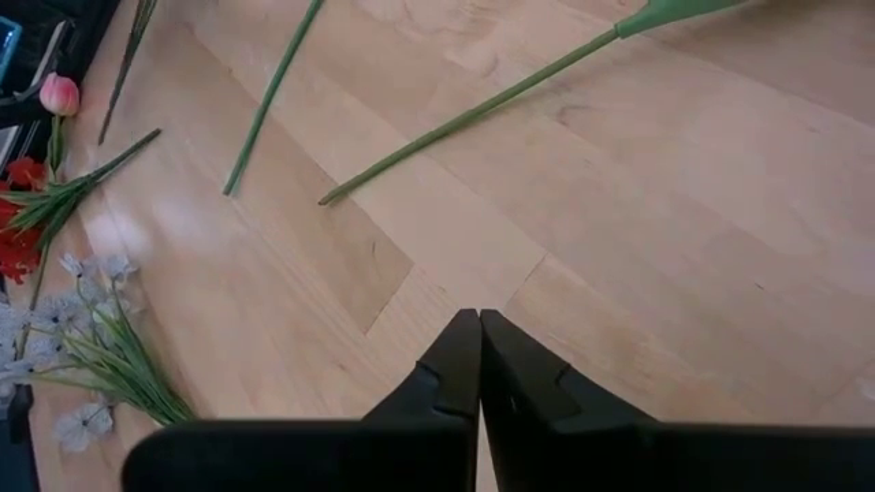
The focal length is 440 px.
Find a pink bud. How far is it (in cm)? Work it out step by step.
Location: (59, 93)
Edge pixels: (54, 112), (67, 78)
Span in pixels = sqrt((67 - 54)**2 + (112 - 78)**2) = 36 px
Physical span ~ 4.4 cm
Depth = focal length * physical span / span in pixels = 440 * 4.4 / 36 = 53.8 cm
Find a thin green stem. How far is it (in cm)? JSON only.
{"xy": [472, 115], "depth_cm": 22.1}
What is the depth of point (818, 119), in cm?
14.8
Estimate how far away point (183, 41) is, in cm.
41.4
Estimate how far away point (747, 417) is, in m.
0.145
